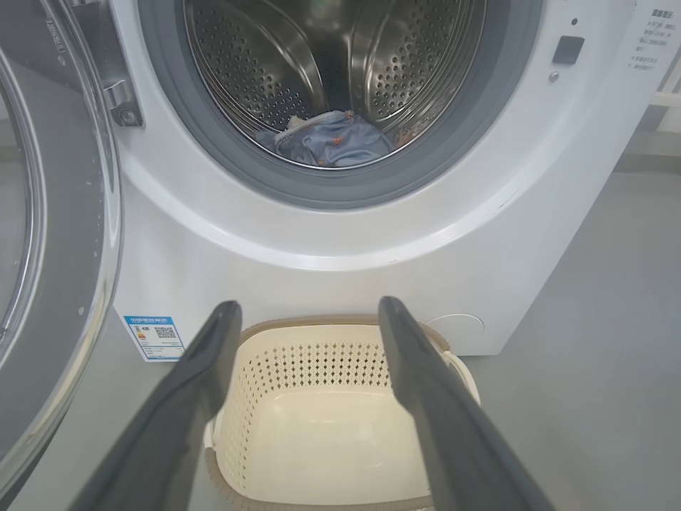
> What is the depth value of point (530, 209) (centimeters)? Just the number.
36.9
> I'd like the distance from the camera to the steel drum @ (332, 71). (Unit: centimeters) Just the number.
57.1
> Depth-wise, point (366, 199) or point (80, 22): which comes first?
point (80, 22)
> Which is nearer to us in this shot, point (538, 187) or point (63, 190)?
point (63, 190)
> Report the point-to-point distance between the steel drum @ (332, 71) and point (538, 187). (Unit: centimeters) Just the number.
38.9
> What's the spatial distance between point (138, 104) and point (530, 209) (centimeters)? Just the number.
38.7
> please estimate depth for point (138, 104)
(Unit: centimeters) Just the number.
27.0
